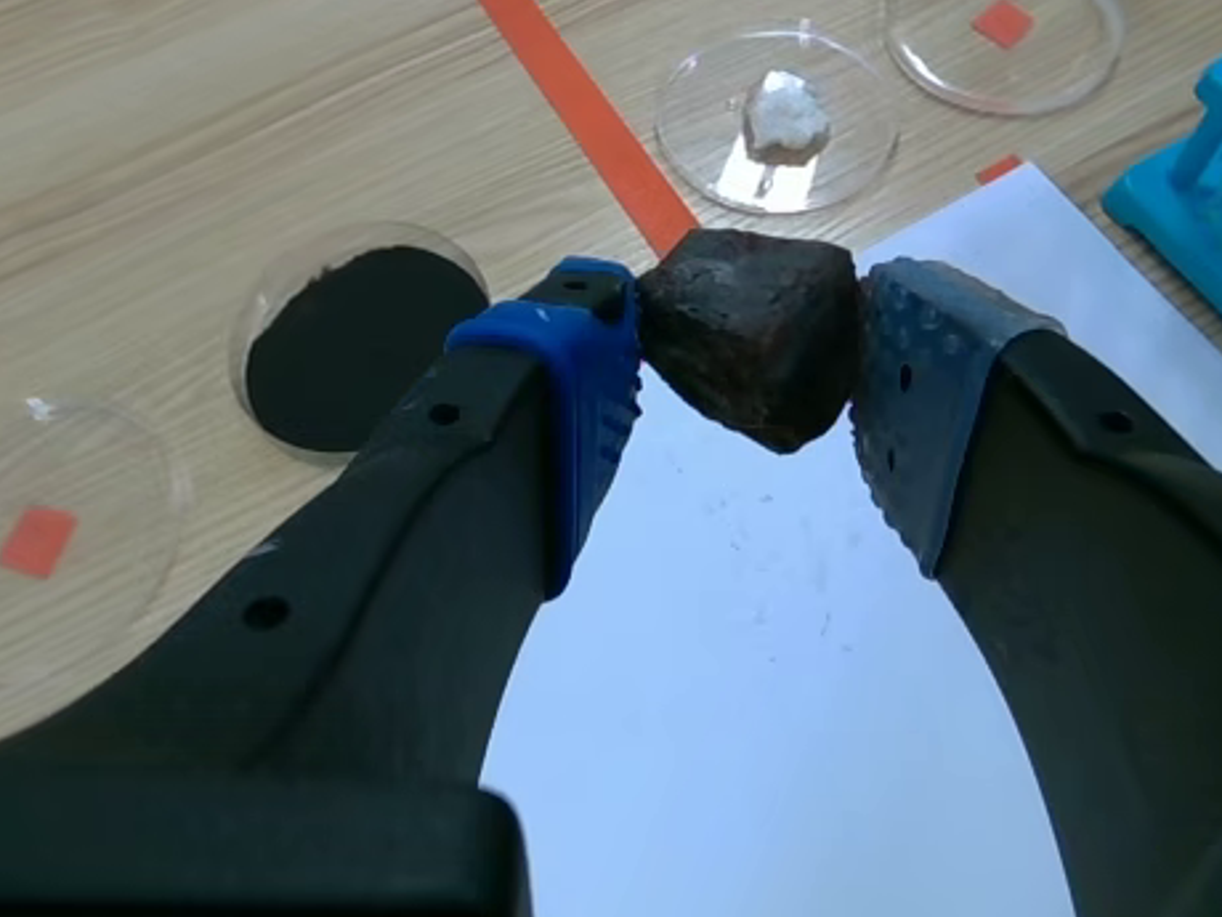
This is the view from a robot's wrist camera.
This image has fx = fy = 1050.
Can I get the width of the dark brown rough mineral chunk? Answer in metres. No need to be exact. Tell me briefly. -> Probably around 0.03 m.
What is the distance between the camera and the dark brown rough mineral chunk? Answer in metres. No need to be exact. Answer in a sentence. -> It's roughly 0.13 m from the lens.
